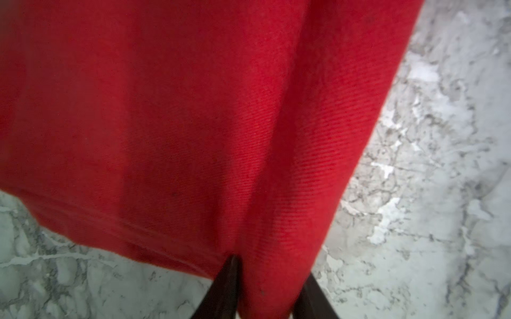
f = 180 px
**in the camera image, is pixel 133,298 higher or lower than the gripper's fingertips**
lower

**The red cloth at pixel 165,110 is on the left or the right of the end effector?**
left

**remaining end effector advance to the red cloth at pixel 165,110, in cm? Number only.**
3.2

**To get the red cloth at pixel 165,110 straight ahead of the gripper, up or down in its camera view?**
up

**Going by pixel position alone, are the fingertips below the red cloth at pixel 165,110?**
yes

